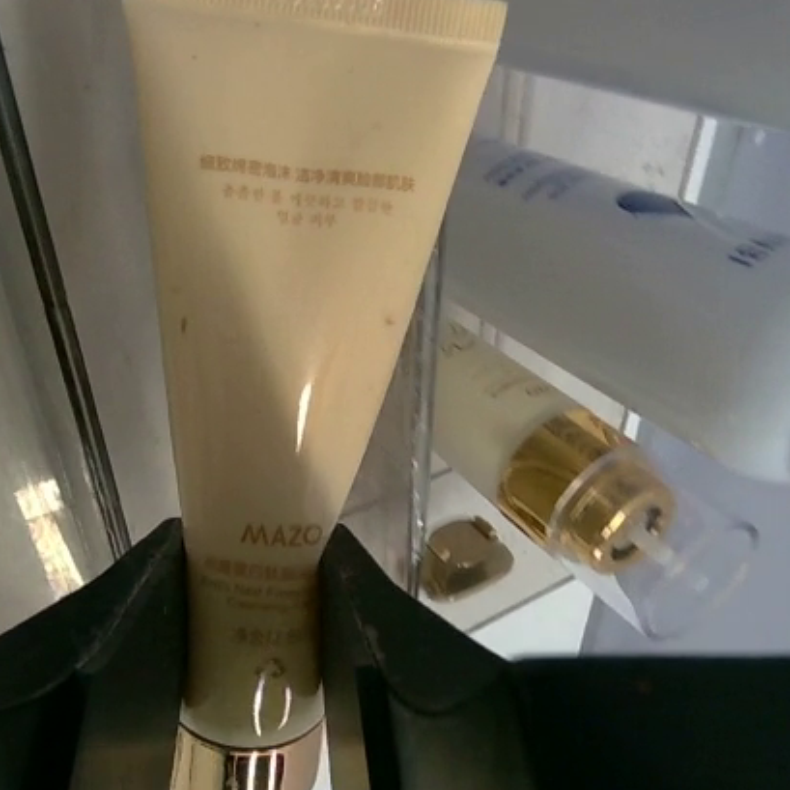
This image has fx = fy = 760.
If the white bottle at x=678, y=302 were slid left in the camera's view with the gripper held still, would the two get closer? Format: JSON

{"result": "yes"}

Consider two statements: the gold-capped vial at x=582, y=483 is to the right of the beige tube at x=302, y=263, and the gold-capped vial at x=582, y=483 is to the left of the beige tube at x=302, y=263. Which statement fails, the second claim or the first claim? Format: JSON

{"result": "the second claim"}

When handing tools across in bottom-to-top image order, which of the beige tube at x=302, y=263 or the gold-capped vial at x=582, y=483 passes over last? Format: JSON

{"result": "the beige tube"}

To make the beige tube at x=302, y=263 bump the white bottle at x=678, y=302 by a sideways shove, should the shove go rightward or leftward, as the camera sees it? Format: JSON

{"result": "rightward"}

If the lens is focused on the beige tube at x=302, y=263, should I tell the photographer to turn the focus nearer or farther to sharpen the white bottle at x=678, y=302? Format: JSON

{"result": "farther"}

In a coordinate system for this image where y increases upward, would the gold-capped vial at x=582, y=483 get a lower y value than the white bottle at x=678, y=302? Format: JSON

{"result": "yes"}

